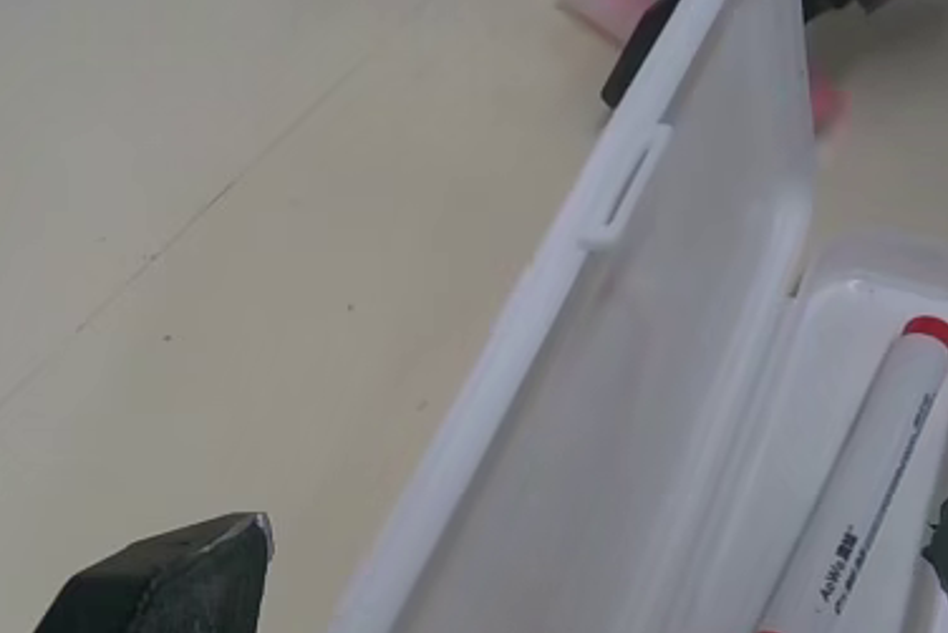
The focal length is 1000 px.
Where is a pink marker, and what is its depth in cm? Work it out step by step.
Pixel: (823, 568)
Opposite edges: (800, 541), (860, 569)
Size in pixels = √((860 − 800)² + (569 − 541)²) = 66 px
True size ≈ 1.4 cm
Depth = focal length × true size ÷ size in pixels = 1000 × 1.4 ÷ 66 = 21.2 cm
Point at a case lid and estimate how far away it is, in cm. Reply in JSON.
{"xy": [611, 379], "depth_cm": 18.0}
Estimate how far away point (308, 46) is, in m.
0.349
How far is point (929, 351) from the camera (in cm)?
24.5
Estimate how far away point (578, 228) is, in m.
0.142
